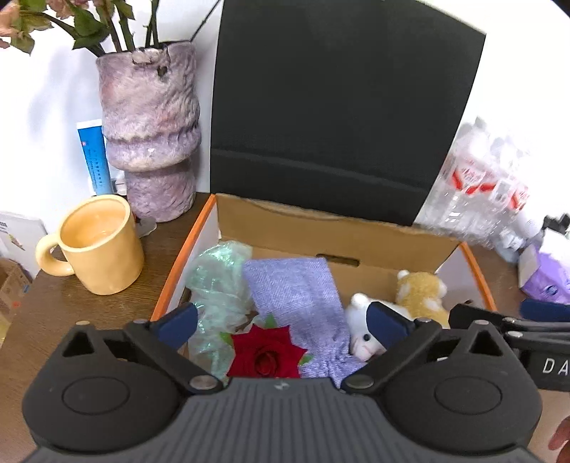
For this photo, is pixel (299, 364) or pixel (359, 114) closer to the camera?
pixel (299, 364)
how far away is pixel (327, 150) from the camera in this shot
261 mm
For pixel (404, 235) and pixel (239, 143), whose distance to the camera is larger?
pixel (404, 235)
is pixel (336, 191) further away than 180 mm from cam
yes
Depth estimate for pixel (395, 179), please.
274 mm
